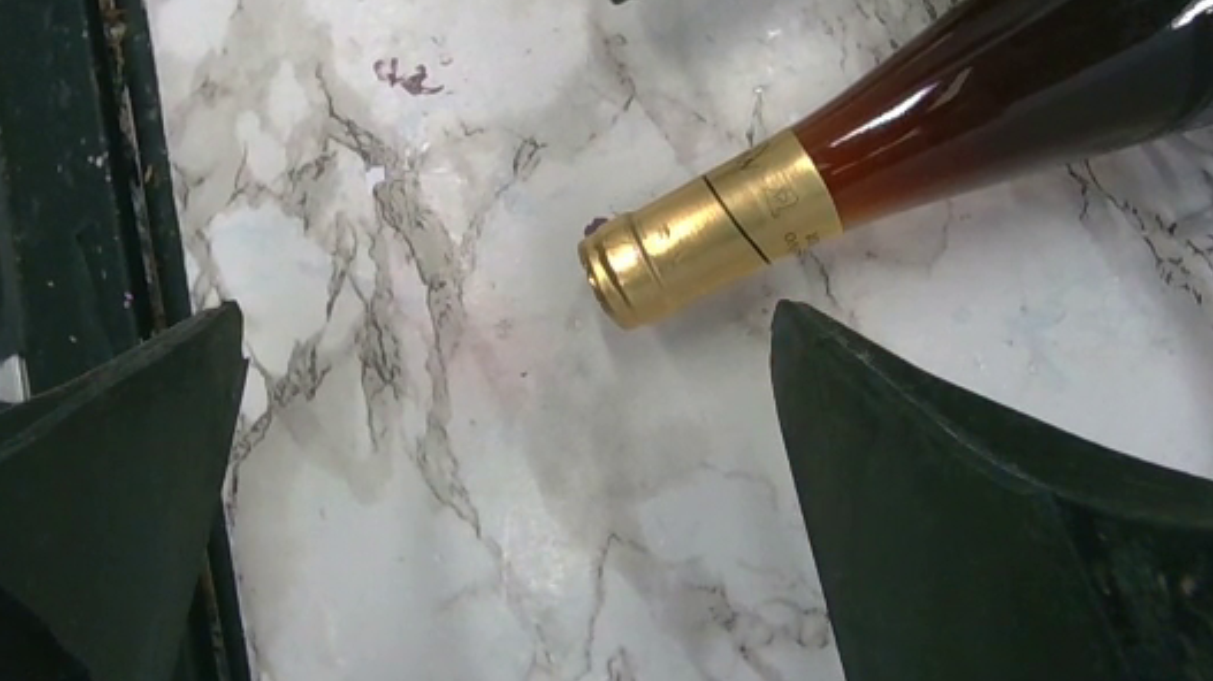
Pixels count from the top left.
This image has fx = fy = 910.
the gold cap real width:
3 centimetres
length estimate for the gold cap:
6 centimetres
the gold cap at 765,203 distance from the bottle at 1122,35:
8 centimetres
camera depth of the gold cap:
22 centimetres
